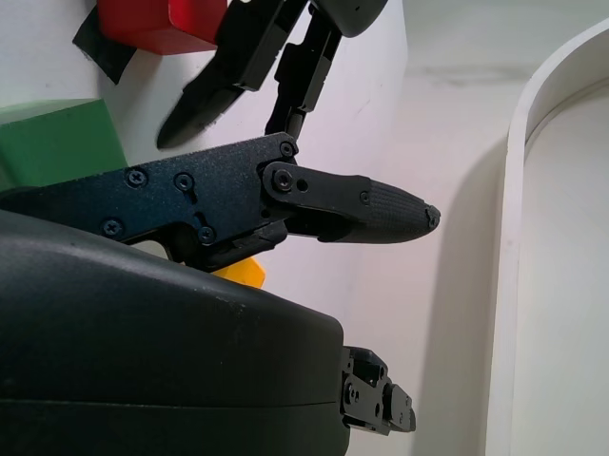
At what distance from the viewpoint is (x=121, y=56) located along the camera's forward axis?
204mm

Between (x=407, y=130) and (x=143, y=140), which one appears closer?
(x=143, y=140)

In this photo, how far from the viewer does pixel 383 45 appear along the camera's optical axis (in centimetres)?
67.2

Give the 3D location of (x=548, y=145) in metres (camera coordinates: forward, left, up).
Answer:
(0.636, -0.405, 0.143)

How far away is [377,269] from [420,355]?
0.519ft

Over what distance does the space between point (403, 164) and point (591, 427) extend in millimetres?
493

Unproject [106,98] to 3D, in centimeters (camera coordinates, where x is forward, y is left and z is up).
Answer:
(19.9, 11.0, 7.0)

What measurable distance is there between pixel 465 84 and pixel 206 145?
68.4 centimetres

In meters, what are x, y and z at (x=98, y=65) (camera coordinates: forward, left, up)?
(0.193, 0.111, 0.085)

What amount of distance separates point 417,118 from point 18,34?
724 mm

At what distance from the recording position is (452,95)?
77.6 centimetres

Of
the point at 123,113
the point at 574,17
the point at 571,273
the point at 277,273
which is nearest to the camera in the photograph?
the point at 123,113

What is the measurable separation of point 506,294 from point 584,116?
41.9cm

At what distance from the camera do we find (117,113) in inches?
8.11

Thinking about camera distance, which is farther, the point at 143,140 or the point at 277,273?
the point at 277,273

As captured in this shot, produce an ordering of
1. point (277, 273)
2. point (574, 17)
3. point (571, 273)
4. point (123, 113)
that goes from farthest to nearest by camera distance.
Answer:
1. point (574, 17)
2. point (571, 273)
3. point (277, 273)
4. point (123, 113)

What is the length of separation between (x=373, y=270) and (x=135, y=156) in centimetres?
49.8

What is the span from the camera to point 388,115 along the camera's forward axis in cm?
75.1

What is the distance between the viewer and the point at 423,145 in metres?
0.74

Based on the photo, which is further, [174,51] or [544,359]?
[544,359]

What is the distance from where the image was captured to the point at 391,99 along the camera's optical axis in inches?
30.05

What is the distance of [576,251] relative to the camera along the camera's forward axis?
0.56m

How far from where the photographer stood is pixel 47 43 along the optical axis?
16.9 centimetres
